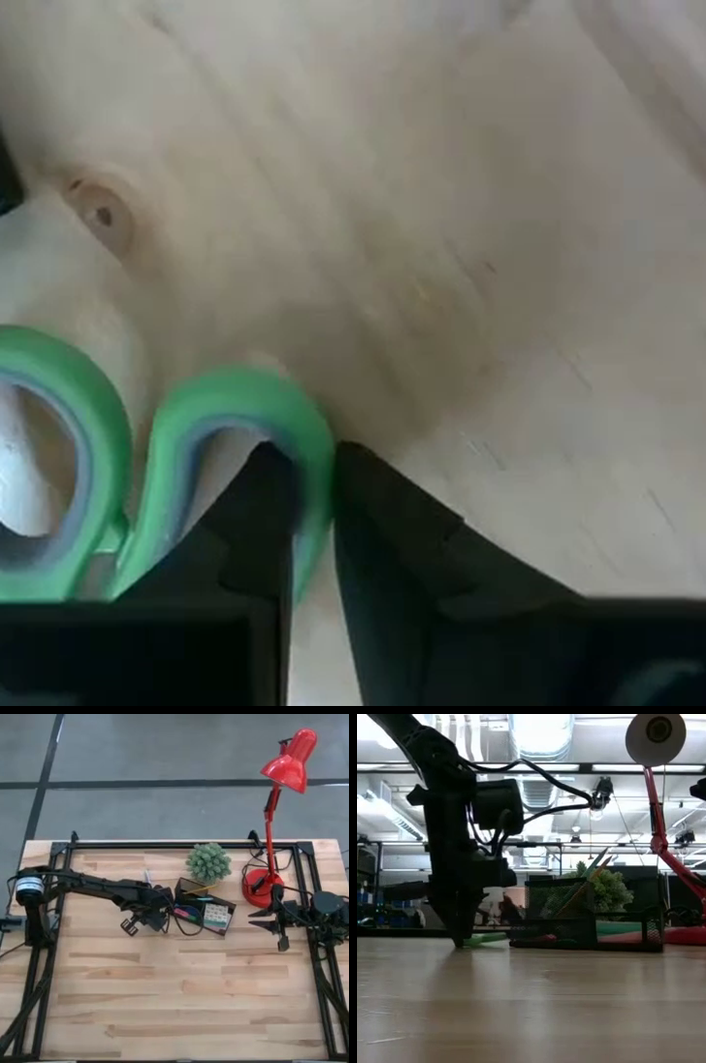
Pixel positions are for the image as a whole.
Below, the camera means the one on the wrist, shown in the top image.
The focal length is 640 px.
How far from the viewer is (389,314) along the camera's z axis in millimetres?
96

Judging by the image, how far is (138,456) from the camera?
9.6 cm

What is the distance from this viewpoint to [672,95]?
87 mm

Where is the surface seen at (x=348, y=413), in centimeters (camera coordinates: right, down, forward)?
(-0.1, 0.9, 10.1)

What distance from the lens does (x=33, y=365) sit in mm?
85

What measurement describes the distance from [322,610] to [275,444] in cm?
3.4

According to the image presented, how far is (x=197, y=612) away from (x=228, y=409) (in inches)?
2.30

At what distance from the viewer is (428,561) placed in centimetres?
6.7

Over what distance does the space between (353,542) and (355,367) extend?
0.091ft

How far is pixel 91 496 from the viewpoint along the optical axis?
90mm

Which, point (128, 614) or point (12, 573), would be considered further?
point (12, 573)

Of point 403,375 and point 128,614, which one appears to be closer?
point 128,614

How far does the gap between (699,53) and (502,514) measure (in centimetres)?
6.9

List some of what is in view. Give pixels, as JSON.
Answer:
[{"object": "green-handled scissors", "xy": [81, 471]}]

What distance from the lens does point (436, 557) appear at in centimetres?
6.7

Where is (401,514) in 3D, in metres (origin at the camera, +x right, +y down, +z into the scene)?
(0.005, 0.019, 0.078)

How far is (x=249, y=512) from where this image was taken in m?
0.075

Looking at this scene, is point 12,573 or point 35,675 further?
point 12,573
